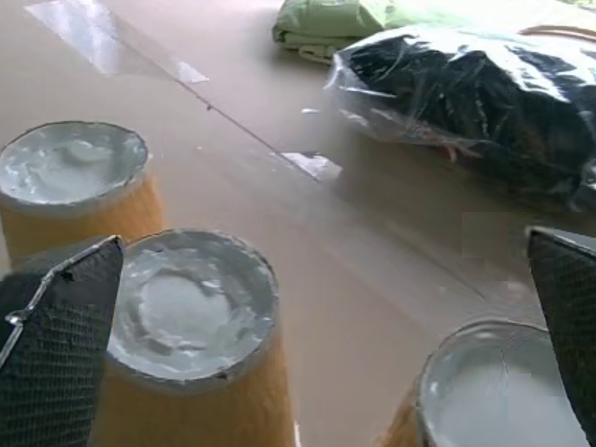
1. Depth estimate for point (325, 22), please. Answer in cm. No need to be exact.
~42 centimetres
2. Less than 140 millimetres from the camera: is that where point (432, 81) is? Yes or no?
no
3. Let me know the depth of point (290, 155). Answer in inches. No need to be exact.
~14 inches
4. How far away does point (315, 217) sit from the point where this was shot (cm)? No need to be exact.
~30 centimetres
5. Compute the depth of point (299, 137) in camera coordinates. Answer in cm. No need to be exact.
~36 centimetres
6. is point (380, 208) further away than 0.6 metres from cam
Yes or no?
no
